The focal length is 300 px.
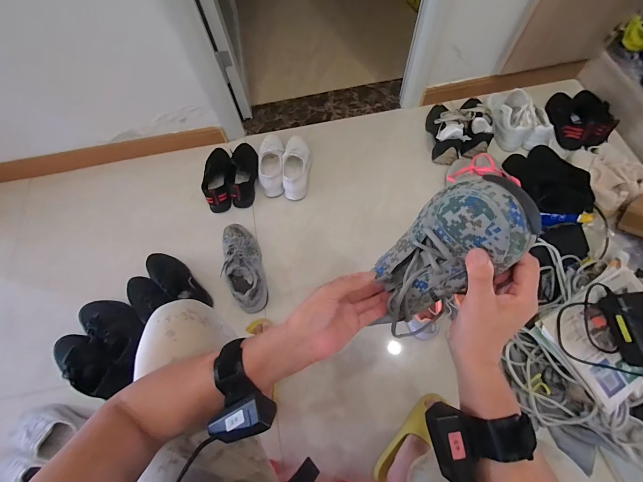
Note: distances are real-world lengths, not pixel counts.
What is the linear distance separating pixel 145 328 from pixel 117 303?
22.25 inches

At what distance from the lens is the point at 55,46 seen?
0.69 meters

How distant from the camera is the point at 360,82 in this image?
1281 mm

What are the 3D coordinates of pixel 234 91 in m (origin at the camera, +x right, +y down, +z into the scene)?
(-0.312, -0.532, 1.071)

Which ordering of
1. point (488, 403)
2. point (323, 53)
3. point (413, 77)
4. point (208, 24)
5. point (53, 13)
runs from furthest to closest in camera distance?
point (323, 53) → point (413, 77) → point (208, 24) → point (53, 13) → point (488, 403)

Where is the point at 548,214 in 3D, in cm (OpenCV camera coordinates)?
(64.9, -7.6, 85.9)

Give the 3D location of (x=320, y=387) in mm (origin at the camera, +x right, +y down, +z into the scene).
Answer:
(-3, 393, 809)

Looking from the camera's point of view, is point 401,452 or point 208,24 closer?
point 401,452

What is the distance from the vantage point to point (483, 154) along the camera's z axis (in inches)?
39.88

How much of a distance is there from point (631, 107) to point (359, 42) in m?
1.02

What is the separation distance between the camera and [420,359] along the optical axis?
79.8 centimetres

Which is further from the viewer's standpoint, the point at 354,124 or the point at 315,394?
the point at 354,124

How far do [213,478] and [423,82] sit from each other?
1233 millimetres

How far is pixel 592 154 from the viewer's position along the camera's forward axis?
99.6 centimetres

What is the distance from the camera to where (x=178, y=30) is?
798mm

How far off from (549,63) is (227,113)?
1.16 metres

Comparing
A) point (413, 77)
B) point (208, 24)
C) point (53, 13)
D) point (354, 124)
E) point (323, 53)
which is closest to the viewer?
point (53, 13)

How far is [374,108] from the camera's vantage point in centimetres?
119.7

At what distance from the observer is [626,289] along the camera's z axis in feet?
2.38

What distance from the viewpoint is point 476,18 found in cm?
90.2

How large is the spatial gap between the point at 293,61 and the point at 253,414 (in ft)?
4.61

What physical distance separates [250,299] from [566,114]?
125.4 centimetres

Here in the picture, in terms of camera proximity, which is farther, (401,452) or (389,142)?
(389,142)
